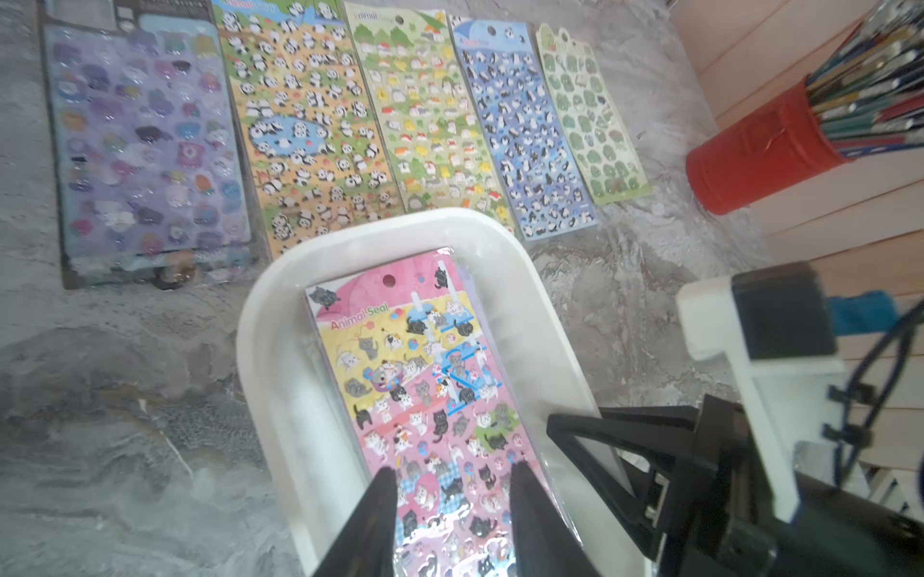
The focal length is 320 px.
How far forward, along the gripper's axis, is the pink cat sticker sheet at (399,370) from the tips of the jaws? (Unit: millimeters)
85 millimetres more.
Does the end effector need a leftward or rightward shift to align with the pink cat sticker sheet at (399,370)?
Left, no doubt.
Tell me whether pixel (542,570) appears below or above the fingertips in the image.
In the image, pixel (542,570) is below the fingertips.
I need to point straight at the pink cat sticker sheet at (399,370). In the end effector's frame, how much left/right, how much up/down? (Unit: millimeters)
It's 32 millimetres left and 33 millimetres down in the gripper's frame.
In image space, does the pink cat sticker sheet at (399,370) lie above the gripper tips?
Yes.
